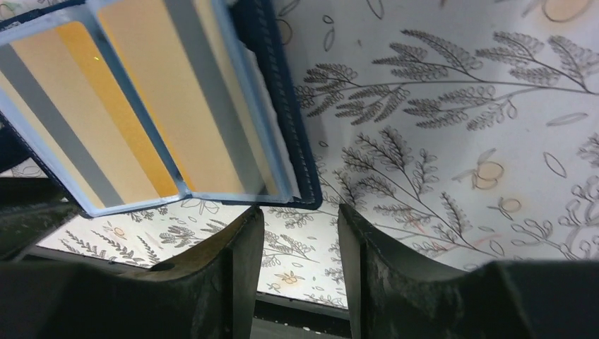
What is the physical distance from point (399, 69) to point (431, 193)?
0.187 ft

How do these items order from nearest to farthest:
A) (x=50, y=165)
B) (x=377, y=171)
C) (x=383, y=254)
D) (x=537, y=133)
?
1. (x=383, y=254)
2. (x=537, y=133)
3. (x=377, y=171)
4. (x=50, y=165)

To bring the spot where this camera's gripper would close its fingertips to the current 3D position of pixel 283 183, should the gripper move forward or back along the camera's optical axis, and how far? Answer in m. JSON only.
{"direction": "back", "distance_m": 0.018}

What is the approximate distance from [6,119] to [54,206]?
49 mm

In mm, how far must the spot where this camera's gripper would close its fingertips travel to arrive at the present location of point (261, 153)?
39

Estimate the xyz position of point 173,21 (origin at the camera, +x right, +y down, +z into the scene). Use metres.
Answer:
(-0.045, -0.053, 0.105)

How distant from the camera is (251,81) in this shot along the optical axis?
111 millimetres

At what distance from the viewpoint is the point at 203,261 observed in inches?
3.13

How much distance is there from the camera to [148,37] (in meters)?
0.11

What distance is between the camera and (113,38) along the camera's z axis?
11.4 cm

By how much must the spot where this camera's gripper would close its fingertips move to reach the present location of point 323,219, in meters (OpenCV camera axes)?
(0.012, 0.006, 0.011)

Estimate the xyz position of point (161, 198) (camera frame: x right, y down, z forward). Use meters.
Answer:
(-0.075, 0.014, 0.163)

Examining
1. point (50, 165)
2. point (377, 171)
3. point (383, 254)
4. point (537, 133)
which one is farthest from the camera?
point (50, 165)

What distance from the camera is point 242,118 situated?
11.8cm

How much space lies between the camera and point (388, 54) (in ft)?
0.35

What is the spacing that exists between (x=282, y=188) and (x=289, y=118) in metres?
0.03

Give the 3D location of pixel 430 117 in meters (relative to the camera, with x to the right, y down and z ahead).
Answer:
(0.049, -0.021, 0.117)

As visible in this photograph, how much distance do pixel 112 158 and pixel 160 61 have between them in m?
0.06

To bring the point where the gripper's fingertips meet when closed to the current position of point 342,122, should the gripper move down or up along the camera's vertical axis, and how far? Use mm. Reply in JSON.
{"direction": "up", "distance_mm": 39}

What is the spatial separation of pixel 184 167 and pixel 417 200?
0.11 meters

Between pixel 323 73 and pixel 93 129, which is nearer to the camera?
pixel 323 73

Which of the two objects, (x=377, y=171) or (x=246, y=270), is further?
(x=377, y=171)

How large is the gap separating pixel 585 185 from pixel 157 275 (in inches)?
5.88

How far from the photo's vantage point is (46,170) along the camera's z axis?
0.535 ft

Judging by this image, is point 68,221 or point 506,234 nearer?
point 506,234

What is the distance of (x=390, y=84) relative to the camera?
0.374 ft

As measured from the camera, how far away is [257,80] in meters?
0.11
